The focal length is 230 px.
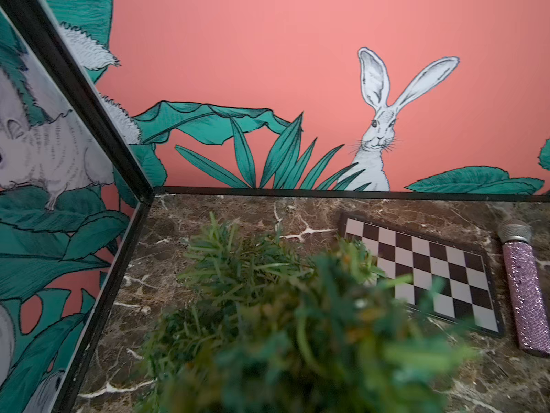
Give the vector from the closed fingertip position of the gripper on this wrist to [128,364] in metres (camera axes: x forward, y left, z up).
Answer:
(0.269, 0.227, -0.179)

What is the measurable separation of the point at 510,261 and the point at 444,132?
0.262m

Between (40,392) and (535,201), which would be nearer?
(40,392)

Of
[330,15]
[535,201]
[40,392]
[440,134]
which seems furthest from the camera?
[535,201]

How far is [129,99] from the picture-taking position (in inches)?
16.30

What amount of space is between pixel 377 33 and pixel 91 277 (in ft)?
2.064

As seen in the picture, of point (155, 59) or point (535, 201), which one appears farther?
point (535, 201)

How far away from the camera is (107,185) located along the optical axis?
48.5cm

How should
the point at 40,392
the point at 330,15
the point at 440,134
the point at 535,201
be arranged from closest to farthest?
the point at 330,15 < the point at 40,392 < the point at 440,134 < the point at 535,201

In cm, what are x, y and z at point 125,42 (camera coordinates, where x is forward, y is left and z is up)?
(34.5, 22.3, 23.0)

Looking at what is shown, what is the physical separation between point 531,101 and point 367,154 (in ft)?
0.950

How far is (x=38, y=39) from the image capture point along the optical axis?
1.045 feet

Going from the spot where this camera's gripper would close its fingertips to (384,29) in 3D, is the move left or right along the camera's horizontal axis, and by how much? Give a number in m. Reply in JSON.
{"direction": "right", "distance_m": 0.158}

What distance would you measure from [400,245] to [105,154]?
0.615 meters

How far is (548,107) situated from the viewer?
1.351 ft

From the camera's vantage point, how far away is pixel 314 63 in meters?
0.364

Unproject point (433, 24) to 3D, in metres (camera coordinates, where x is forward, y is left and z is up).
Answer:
(0.322, -0.231, 0.246)

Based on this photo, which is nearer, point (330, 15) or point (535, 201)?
point (330, 15)

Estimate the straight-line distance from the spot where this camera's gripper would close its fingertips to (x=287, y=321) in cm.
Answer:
1.2

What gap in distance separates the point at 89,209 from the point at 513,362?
763 millimetres

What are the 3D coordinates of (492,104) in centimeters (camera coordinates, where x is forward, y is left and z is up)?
(41.1, -40.1, 17.5)

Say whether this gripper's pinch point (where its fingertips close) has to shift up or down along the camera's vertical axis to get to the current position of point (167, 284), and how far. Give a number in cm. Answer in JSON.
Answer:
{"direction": "down", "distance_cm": 8.6}

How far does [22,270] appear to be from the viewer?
1.065ft

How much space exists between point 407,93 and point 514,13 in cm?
15.1

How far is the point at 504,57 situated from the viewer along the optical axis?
0.352 m

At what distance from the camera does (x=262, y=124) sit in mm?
448

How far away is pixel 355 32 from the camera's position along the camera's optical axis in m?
0.332
